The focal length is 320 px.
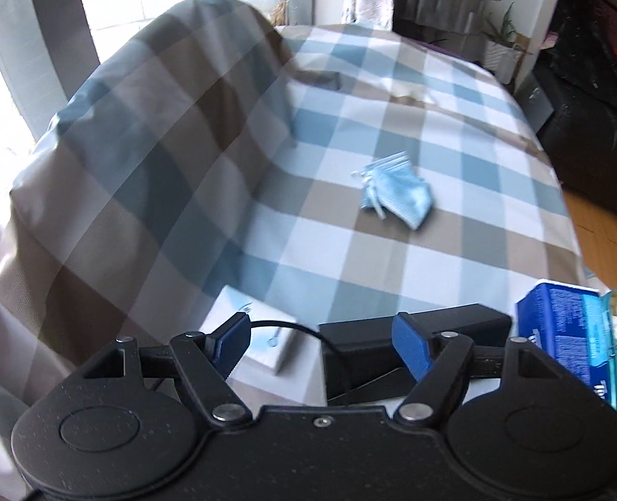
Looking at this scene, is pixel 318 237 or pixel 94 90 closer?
pixel 94 90

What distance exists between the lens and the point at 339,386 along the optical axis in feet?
0.749

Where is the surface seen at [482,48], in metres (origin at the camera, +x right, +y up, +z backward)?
(0.606, 0.715, -0.829)

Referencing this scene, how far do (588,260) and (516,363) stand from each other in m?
1.101

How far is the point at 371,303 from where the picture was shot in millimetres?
294

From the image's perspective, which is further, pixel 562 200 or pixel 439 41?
pixel 439 41

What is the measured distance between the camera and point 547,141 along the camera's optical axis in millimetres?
775

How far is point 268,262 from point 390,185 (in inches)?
5.93

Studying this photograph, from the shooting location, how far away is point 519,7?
67.3 centimetres

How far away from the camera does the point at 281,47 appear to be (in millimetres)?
433

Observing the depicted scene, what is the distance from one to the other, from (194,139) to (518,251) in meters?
0.374

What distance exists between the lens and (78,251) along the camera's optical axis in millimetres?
174

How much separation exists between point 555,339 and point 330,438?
10.27 inches

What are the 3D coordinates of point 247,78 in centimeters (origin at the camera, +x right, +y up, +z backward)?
(-7.6, 20.5, -33.6)

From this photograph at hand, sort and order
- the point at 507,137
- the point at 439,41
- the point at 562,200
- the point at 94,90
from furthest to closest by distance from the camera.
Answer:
the point at 439,41
the point at 507,137
the point at 562,200
the point at 94,90

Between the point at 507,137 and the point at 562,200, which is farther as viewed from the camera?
the point at 507,137

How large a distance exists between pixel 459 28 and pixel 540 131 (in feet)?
1.444

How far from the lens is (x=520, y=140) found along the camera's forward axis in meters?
0.429

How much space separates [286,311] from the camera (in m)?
0.292

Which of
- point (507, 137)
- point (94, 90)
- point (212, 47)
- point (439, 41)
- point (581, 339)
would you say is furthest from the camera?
point (439, 41)

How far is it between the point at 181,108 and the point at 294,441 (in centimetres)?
27.7

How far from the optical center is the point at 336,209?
354 mm

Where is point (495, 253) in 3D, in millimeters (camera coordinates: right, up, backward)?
(214, -4, -320)
